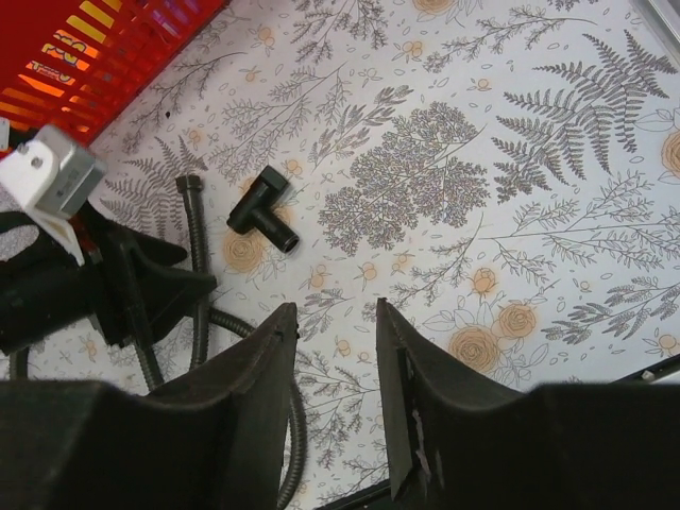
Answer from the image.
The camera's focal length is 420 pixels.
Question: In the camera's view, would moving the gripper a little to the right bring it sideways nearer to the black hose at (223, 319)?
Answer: no

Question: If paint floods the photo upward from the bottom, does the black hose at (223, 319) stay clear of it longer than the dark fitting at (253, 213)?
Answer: no

